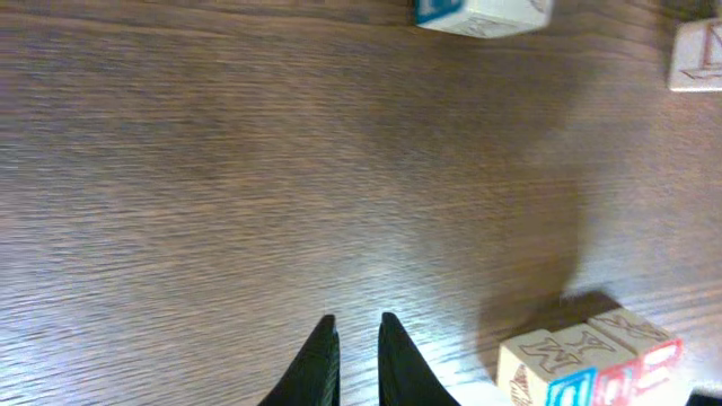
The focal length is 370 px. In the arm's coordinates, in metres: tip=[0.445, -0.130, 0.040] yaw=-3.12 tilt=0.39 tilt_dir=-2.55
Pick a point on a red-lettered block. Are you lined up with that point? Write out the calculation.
Red-lettered block: at (645, 338)
Going straight down, the gripper lands at: (317, 261)
Offset right in the picture ≈ 0.165 m
Offset up in the picture ≈ -0.057 m
Picture right, in the arm's axes = (cos(yaw), sin(yaw)) = (cos(-3.12), sin(-3.12)) = (-1.000, -0.022)
Picture up, in the arm's axes = (-sin(yaw), cos(yaw)) = (0.022, -1.000)
Move = offset right * picture right + offset up * picture up = 0.165 * (-1.000, -0.022) + (-0.057) * (0.022, -1.000) = (-0.166, 0.053) m
Goal = tip + move = (0.445, -0.130) + (-0.166, 0.053) = (0.279, -0.077) m
Length of the move = sqrt((-0.166)^2 + 0.053^2) = 0.174 m
Lined up (within 0.02 m)? 0.174 >= 0.02, so no
